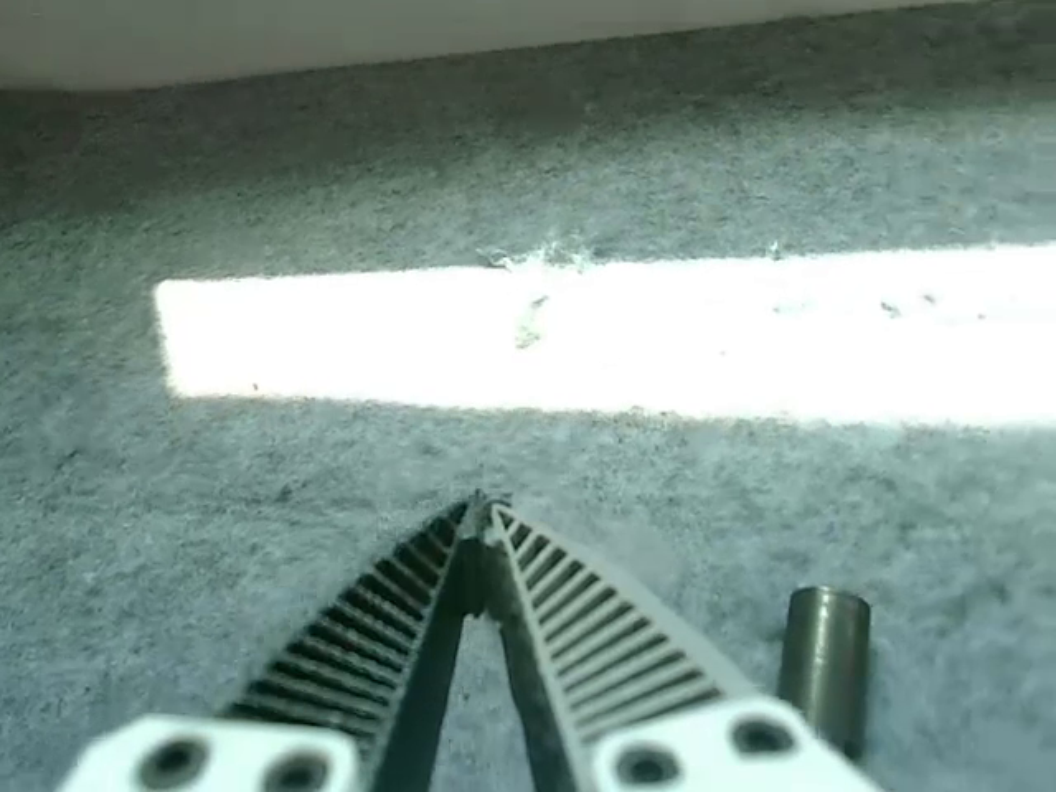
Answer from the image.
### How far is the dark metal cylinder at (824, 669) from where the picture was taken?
I'd say 15.9 centimetres.

